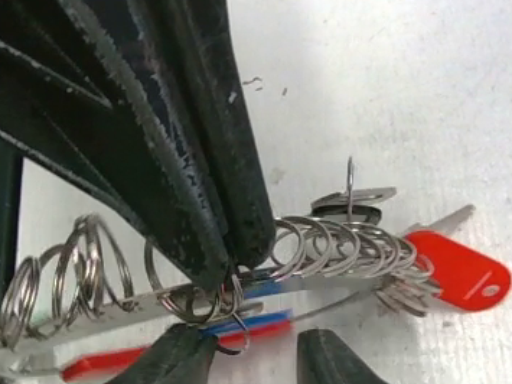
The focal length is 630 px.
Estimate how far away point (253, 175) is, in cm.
11.7
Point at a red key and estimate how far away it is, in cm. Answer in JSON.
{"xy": [472, 277], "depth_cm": 22.4}
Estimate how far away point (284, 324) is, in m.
0.235
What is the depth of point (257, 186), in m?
0.118
